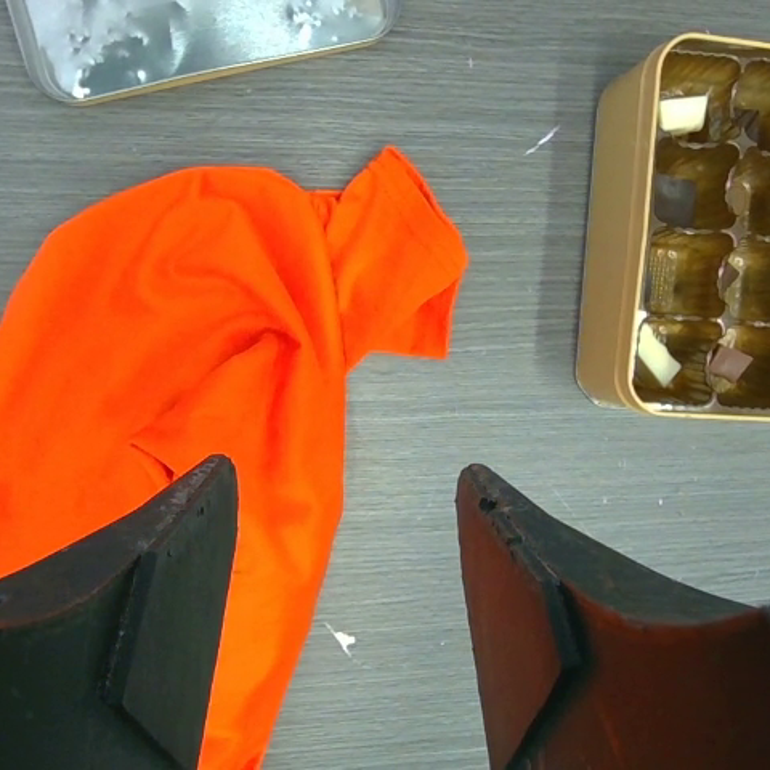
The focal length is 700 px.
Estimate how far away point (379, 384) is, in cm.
37.2
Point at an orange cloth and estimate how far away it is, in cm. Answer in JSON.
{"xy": [207, 297], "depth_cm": 33.8}
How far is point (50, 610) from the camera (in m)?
0.07
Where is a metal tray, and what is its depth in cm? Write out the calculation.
Pixel: (108, 48)
Endpoints: (21, 52), (332, 52)
Apparent size = 332 - 21 = 311 px
Real size ≈ 15.2 cm
Depth = focal length * real size / apparent size = 700 * 15.2 / 311 = 34.2 cm
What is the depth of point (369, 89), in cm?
35.9
